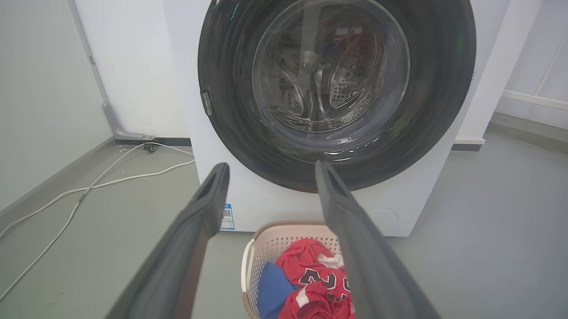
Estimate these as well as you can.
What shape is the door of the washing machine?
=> The washing machine door is round.
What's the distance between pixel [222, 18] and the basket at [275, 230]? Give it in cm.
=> 47 centimeters.
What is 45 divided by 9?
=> 45 divided by 9 is 5.
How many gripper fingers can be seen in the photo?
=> There are two gripper fingers.
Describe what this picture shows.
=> A front-loading washing machine stands on a grey floor, with a basket of red and blue clothes in front of it and the robot's gripper in the foreground.
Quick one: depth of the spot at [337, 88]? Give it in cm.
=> 48 centimeters.
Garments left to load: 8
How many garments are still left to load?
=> There are 8 garments left to load.
